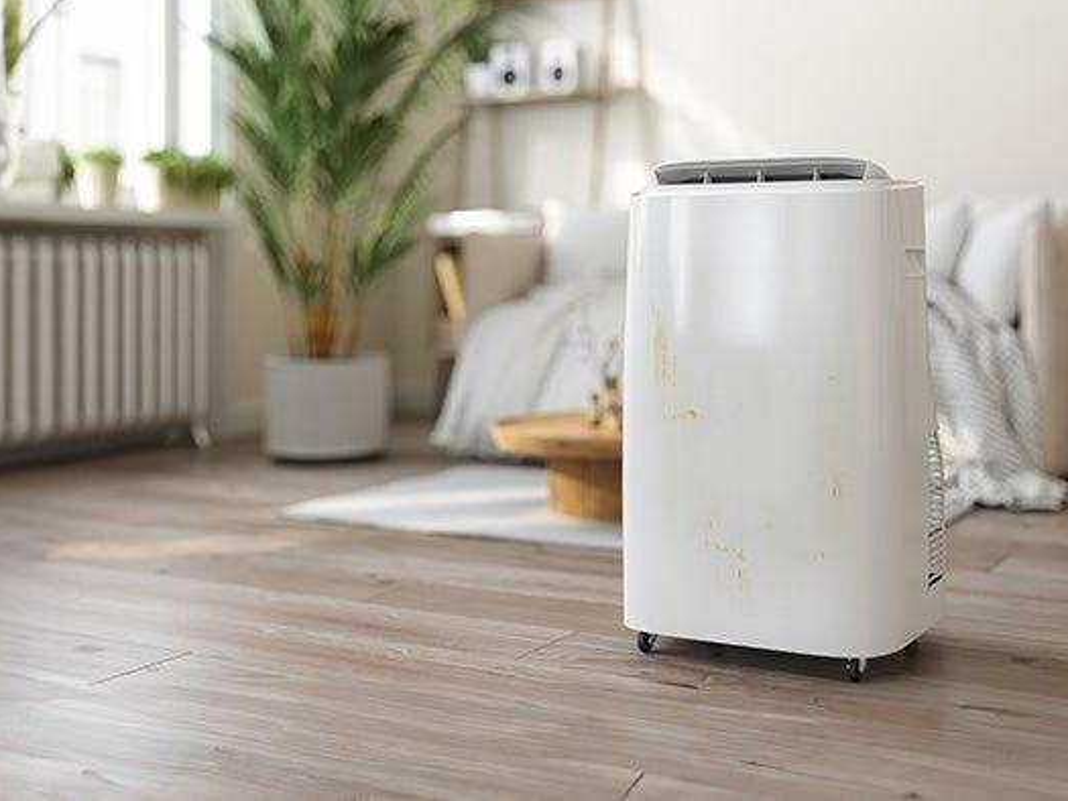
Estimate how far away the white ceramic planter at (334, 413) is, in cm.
369.7
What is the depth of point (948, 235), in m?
3.584
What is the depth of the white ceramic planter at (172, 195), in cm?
386.1
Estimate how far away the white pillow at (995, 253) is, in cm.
341.2
